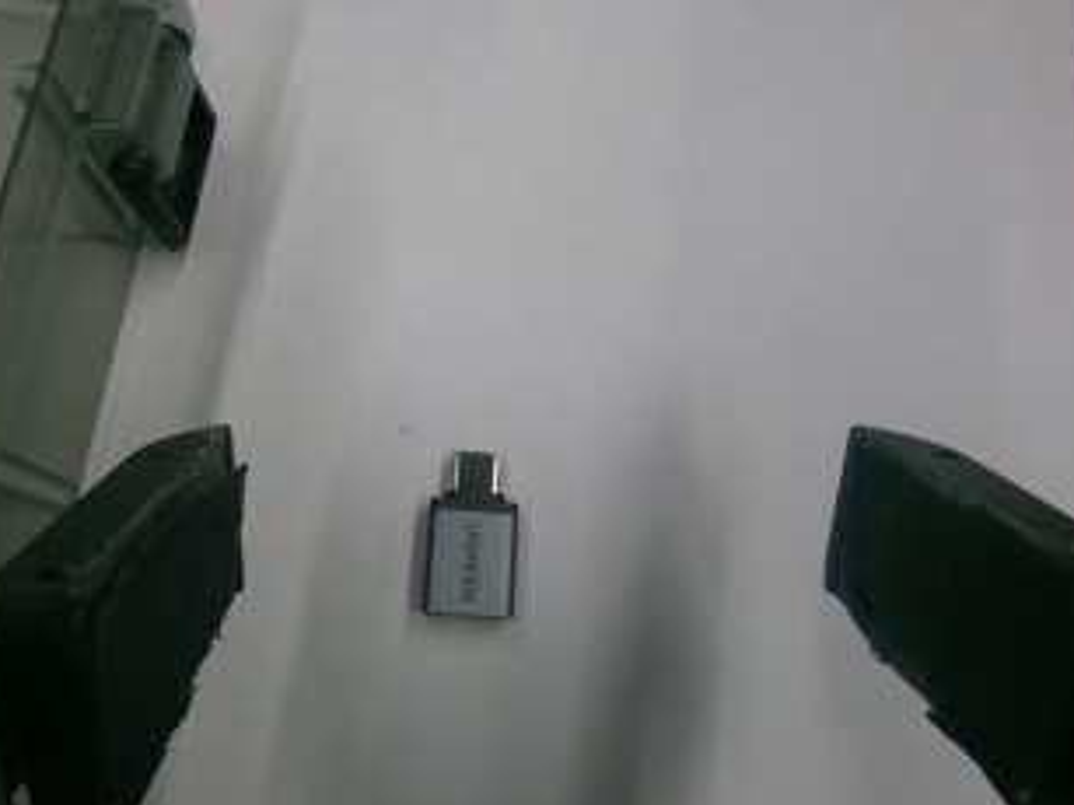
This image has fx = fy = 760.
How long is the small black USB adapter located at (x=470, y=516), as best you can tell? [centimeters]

It comes to about 2.6 centimeters.

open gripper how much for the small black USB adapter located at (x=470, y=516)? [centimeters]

Maybe 1.4 centimeters.

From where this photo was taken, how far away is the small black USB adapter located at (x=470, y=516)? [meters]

Maybe 0.122 meters.

